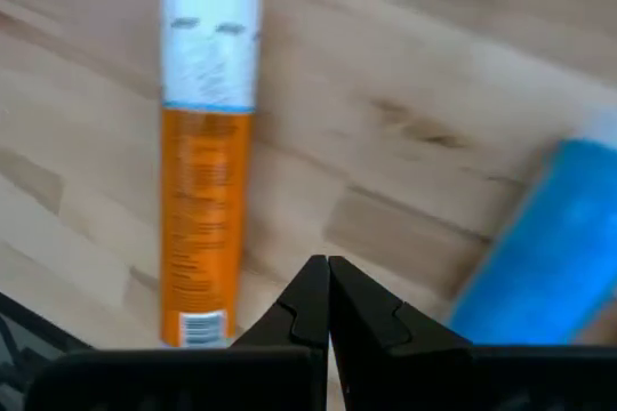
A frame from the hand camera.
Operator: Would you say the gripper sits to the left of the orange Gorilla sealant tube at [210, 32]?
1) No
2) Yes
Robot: 1
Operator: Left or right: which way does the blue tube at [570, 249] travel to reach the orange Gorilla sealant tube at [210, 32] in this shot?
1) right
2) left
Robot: 2
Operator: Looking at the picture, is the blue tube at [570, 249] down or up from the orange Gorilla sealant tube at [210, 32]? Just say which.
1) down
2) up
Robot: 1
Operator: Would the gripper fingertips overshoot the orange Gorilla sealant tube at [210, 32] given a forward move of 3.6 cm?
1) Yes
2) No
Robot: 2
